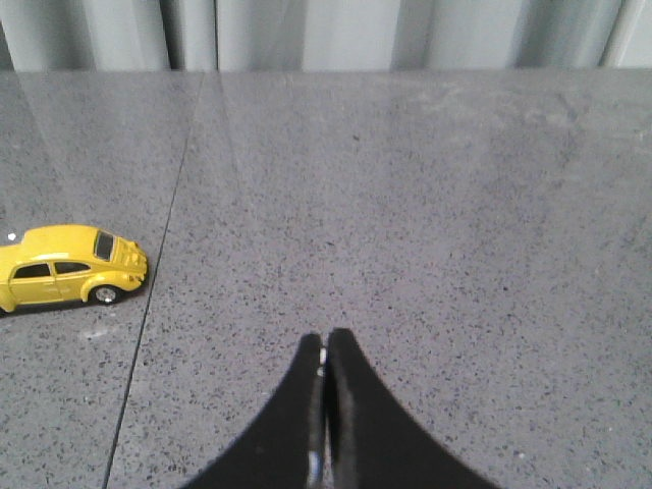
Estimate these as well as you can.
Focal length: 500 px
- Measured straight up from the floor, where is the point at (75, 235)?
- Its height is 37 millimetres.
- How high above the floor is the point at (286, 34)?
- It's 35 millimetres up.
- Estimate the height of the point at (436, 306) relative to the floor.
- Its height is 0 millimetres.
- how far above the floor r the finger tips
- The tips are 137 millimetres up.
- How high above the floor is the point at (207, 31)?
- It's 45 millimetres up.
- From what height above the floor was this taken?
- It's 234 millimetres up.
